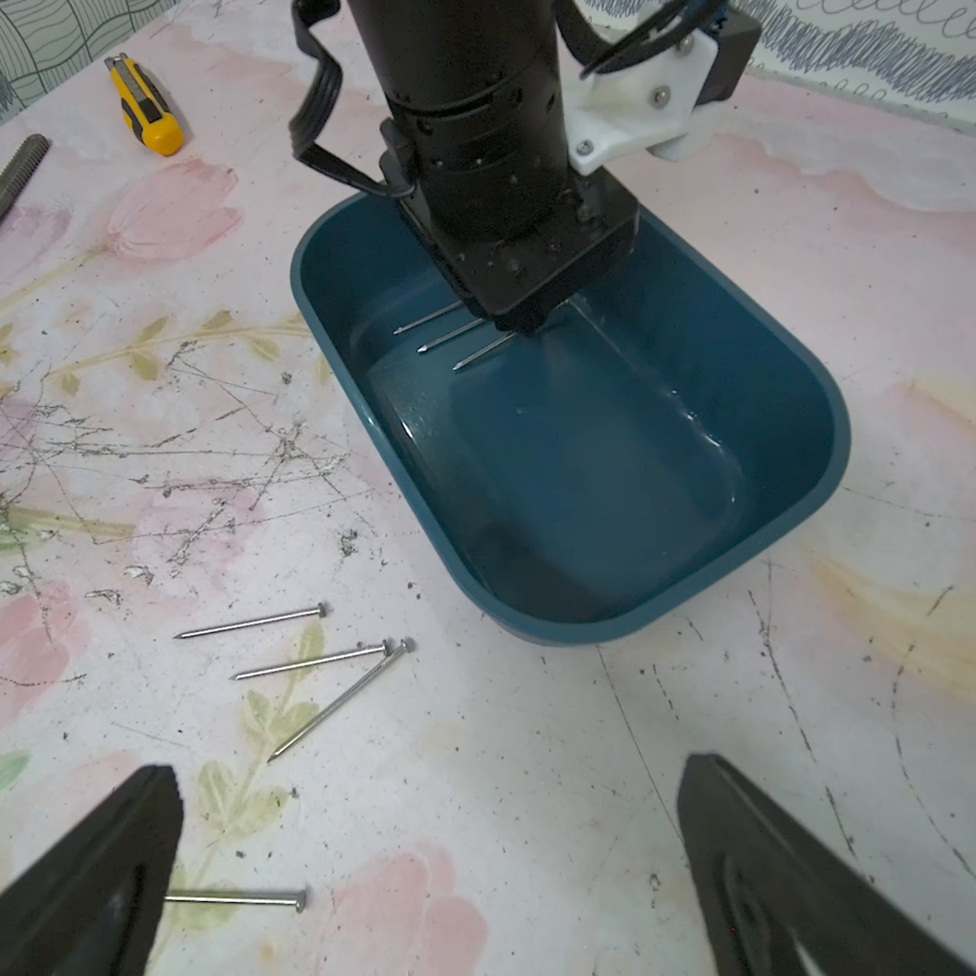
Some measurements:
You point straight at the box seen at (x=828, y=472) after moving 0.144 metres to the right and 0.002 metres up.
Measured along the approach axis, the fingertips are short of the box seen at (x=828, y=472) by 0.114 metres.
